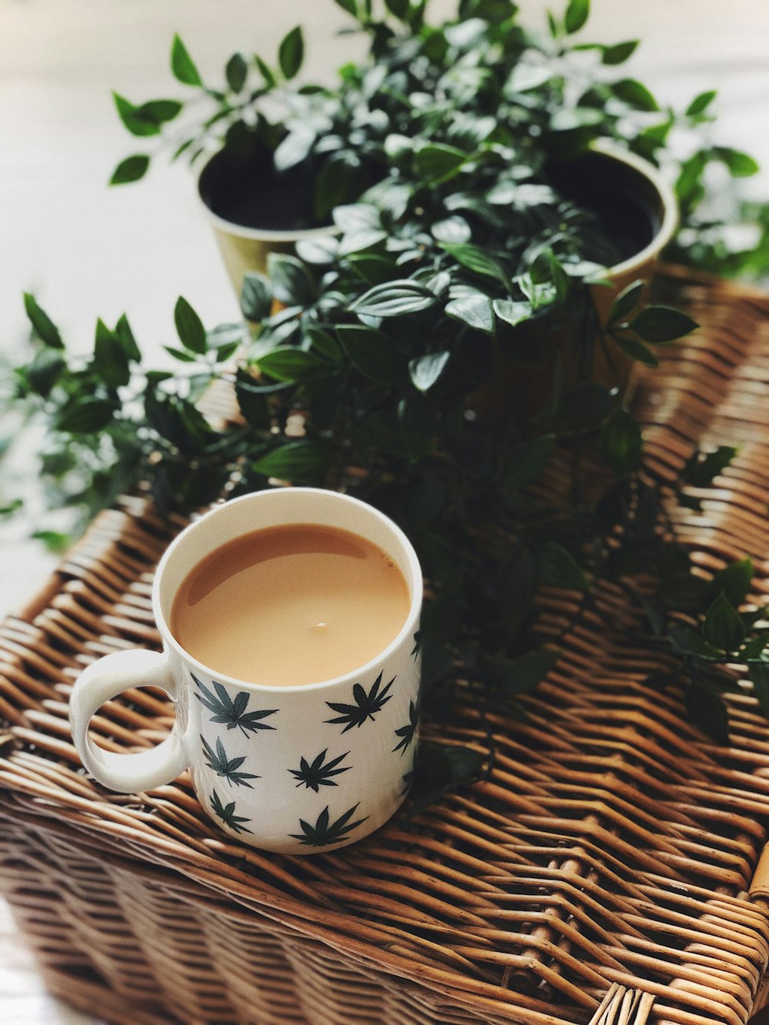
Operator: Does a 0.1 m opening suffice to grasp the mug rim at 291,687 across its width? Return a boolean.
Robot: true
Operator: Before I do anything, I need to know how wide the mug handle is.
Robot: 0.034 m
Operator: The white ceramic mug at 267,728 — depth?
Robot: 0.468 m
